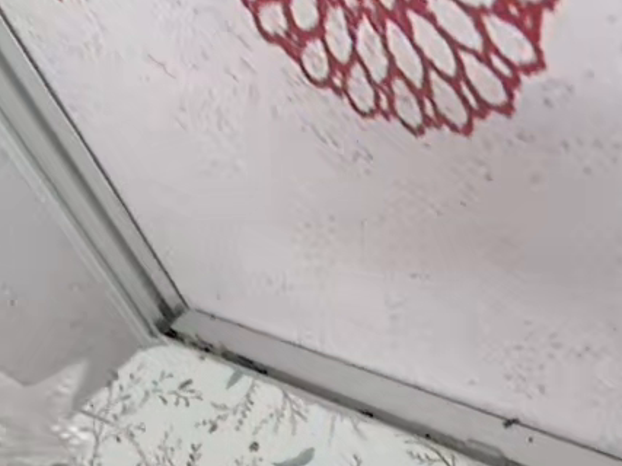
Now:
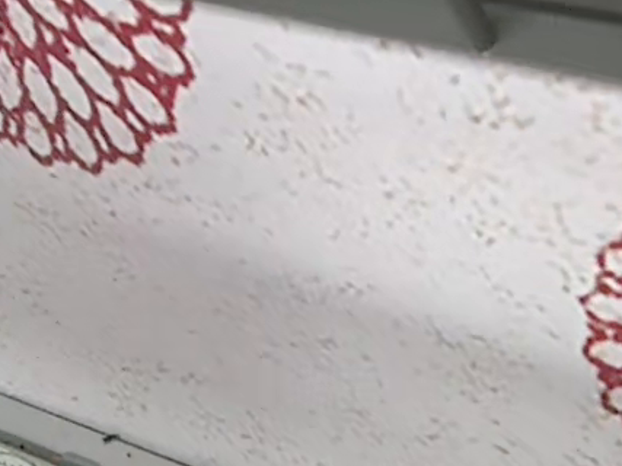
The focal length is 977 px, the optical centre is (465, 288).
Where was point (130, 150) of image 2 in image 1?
[499, 101]
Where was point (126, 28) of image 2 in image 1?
out of view
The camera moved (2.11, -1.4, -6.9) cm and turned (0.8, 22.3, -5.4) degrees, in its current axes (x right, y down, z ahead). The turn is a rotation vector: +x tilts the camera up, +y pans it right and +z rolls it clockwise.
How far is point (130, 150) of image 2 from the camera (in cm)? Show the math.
Match in image 1: (499, 101)
Lens distortion: small, but non-square pixels can throw off triangulation
Depth ≈ 45.9 cm
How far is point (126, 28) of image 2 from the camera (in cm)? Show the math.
Match in image 1: out of view, so can't triangulate
Depth ≈ 41.5 cm
